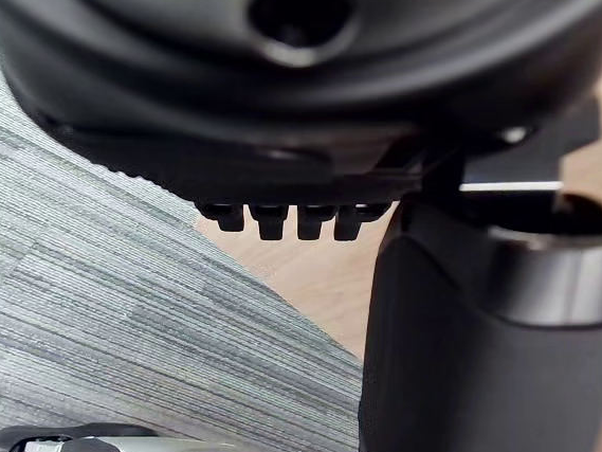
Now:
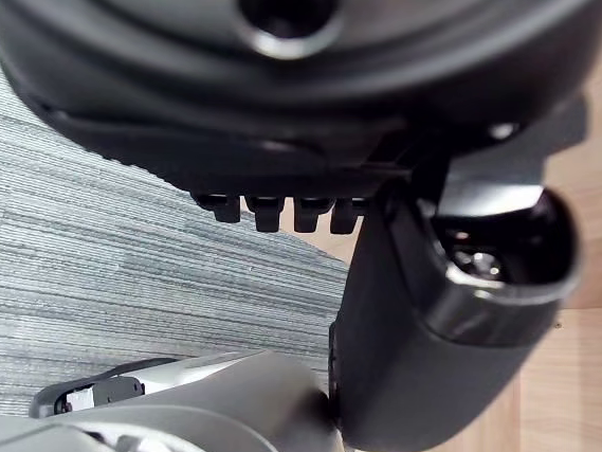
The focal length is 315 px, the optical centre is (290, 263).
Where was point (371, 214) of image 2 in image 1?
on the gripper
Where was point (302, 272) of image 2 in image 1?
[308, 358]
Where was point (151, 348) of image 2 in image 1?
[132, 412]
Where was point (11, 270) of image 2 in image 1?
[19, 299]
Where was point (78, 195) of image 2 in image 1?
[110, 241]
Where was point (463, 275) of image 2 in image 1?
moved
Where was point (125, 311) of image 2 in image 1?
[117, 365]
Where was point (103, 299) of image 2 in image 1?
[99, 346]
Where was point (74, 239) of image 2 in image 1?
[92, 281]
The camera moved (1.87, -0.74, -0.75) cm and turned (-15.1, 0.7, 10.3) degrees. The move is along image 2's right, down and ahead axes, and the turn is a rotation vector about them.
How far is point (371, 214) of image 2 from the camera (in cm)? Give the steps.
In image 1: it moves with the camera, so can't triangulate
Depth by eye ~ 6.7 cm
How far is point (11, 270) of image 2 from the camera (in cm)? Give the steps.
In image 1: (19, 299)
Lens distortion: small
With the camera's turn undone = (19, 299) rotated by (15.1, -0.7, -10.3) degrees = (20, 264)
Parallax in x = 20 - 11 = 9 px, too small to triangulate
Depth by eye ~ 40.9 cm
